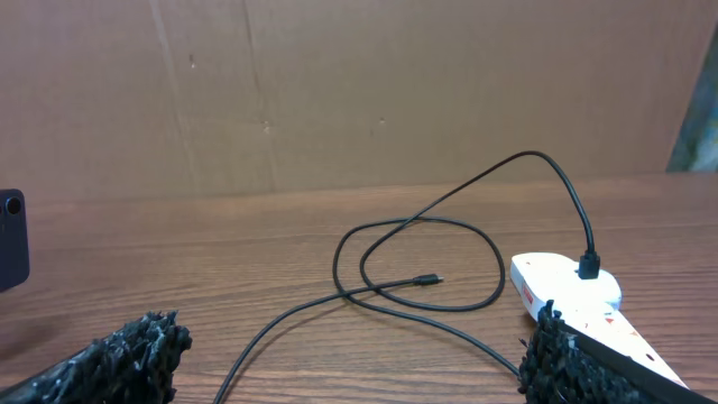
If you cut the photo vertically between the phone at pixel (16, 242) and the connector at pixel (427, 279), would the connector at pixel (427, 279) be on the right-hand piece?
yes
Of the connector at pixel (427, 279) and the phone at pixel (16, 242), how many sit further left in the photo than the phone at pixel (16, 242): none or one?
none
